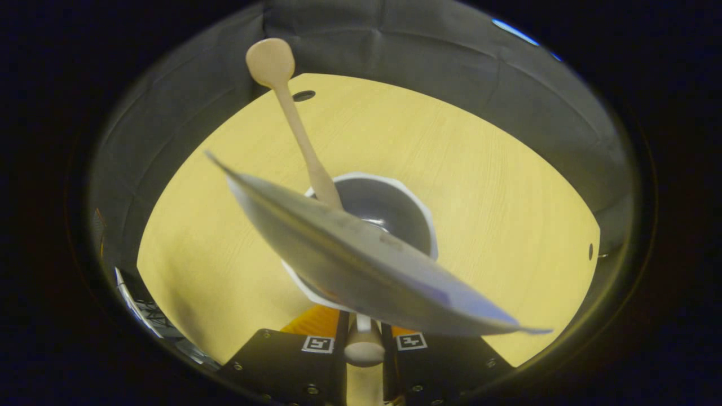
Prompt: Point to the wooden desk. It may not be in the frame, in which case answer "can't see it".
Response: (496, 169)

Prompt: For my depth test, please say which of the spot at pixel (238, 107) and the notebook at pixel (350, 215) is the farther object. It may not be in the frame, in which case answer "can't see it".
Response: can't see it

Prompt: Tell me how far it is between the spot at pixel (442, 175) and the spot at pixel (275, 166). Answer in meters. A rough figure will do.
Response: approx. 0.24 m

